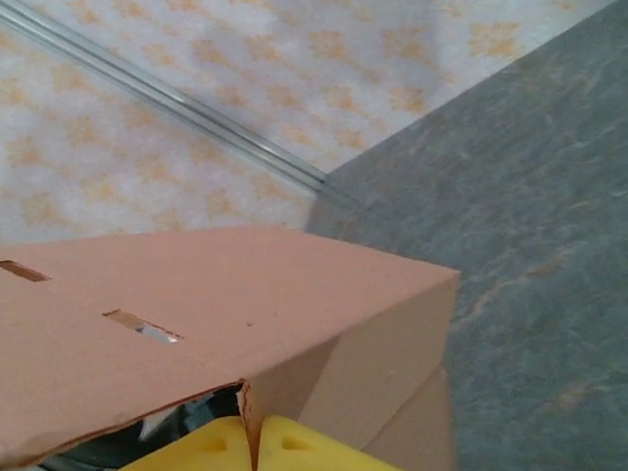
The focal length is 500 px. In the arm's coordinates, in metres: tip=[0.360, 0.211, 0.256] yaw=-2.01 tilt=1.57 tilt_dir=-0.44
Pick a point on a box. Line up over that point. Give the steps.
Box: pixel (96, 347)
Going straight down, the gripper lands at: (256, 441)
Gap right in the picture: about 0.003 m
Gap up in the picture: about 0.000 m
Picture right, in the arm's axes = (cos(yaw), sin(yaw)) = (cos(-2.01), sin(-2.01)) = (-0.425, -0.905)
Picture up, in the arm's axes = (-sin(yaw), cos(yaw)) = (0.905, -0.425)
Move = gap right * picture right + gap up * picture up = 0.003 * (-0.425, -0.905) + 0.000 * (0.905, -0.425) = (-0.001, -0.003) m
Goal = tip + move = (0.360, 0.211) + (-0.001, -0.003) = (0.359, 0.208) m
Distance to move = sqrt((-0.001)^2 + (-0.003)^2) = 0.003 m
Lined up before moving (within 0.02 m)? 0.003 < 0.02, so yes
